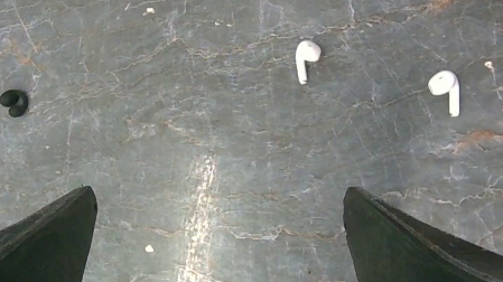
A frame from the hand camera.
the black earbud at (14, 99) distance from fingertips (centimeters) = 32.8
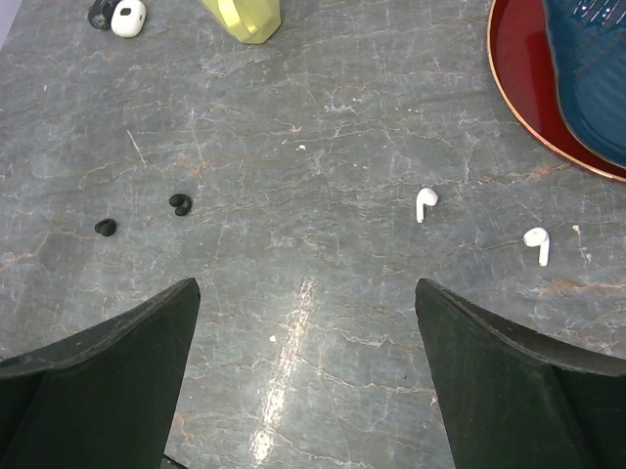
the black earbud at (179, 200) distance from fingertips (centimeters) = 33.3
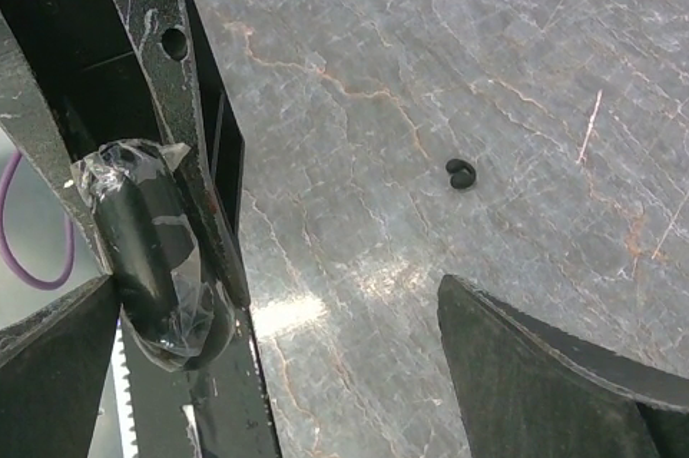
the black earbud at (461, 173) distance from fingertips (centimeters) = 34.1
